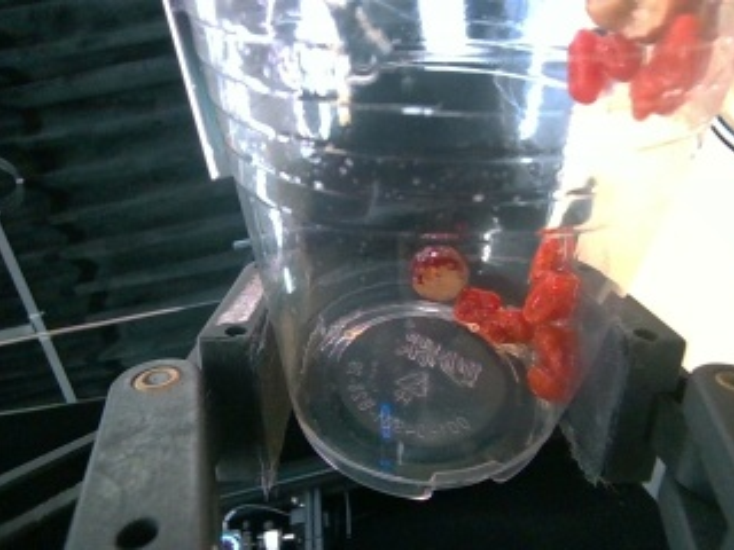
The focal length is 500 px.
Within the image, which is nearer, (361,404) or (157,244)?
(361,404)

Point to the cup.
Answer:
(414, 230)

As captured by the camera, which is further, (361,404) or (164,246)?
(164,246)

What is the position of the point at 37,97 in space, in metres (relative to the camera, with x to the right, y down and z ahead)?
(-1.176, -0.635, 1.778)

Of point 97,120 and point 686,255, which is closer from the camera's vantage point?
point 686,255

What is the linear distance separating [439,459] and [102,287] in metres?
2.24

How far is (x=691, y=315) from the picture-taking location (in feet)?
1.14

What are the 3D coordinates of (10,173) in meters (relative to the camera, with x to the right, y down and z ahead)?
(-1.339, -0.383, 1.868)

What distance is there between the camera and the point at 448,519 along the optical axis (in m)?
1.39

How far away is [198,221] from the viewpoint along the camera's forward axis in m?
1.94

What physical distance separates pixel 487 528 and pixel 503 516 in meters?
0.06

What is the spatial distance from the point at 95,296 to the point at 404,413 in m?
2.27

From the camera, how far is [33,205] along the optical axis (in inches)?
75.37

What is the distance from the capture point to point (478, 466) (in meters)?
0.08

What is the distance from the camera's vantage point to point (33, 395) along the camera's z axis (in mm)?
2209

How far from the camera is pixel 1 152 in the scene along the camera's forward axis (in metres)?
1.84

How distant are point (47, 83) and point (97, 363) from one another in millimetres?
1137

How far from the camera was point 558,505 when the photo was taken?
1.40 m
